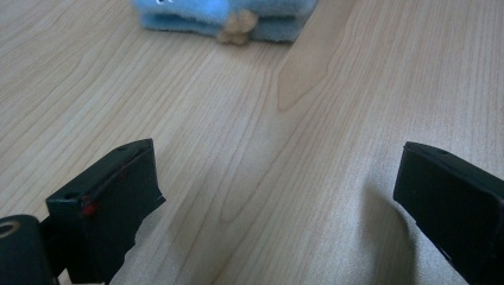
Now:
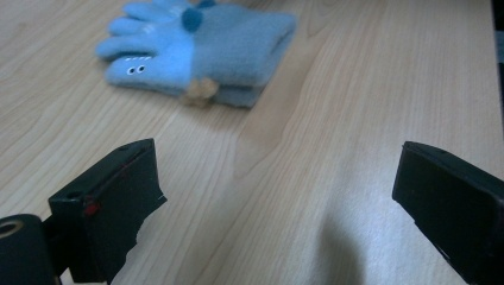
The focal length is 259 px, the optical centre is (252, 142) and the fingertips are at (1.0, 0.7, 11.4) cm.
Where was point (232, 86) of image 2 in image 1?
[272, 17]
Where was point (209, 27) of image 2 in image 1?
out of view
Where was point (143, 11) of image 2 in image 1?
out of view
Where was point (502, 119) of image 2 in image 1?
out of view
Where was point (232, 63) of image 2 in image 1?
out of view
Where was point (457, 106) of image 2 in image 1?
out of view
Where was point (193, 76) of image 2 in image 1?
[230, 8]
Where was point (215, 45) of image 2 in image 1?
out of view
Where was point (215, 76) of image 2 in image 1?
[254, 6]
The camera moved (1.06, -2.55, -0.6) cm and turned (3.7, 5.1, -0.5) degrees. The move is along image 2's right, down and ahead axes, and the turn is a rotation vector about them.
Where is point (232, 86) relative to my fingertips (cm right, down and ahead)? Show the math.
Same point in image 1: (272, 17)
Lens distortion: small
Corrected for the turn = (272, 17) rotated by (-3.7, -5.1, 0.5) degrees = (250, 37)
Shift in y = 37 - 86 = -49 px
Pixels from centre = 37 - 142 = -105 px
Depth = (focal length * move down - pixels from centre * move ahead) / shift = (259 * (-2.55) - (-105) * (-0.6)) / (-49) = (-660.45 - 63) / (-49) = -723.45 / (-49) = 14.8 cm
Right of the camera = (x - centre x) * depth / focal length = (232 - 252) * 14.8 / 259 = -1.1 cm
Down from the camera = (y - centre y) * depth / focal length = (86 - 142) * 14.8 / 259 = -3.2 cm
From the fingertips = (right, down, depth) - fingertips = (-1.1, -3.2, 14.8) - (1.0, 0.7, 11.4) = (-2.1, -3.9, 3.4) cm
Between the fingers? no
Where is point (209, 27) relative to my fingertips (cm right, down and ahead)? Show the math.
Same point in image 1: out of view, so can't triangulate
Depth ≈ 15.3 cm
Right of the camera = (x - centre x) * depth / focal length = (209 - 252) * 15.3 / 259 = -2.5 cm
Down from the camera = (y - centre y) * depth / focal length = (27 - 142) * 15.3 / 259 = -6.8 cm
From the fingertips = (right, down, depth) - fingertips = (-2.5, -6.8, 15.3) - (1.0, 0.7, 11.4) = (-3.5, -7.5, 3.9) cm
Between the fingers? no
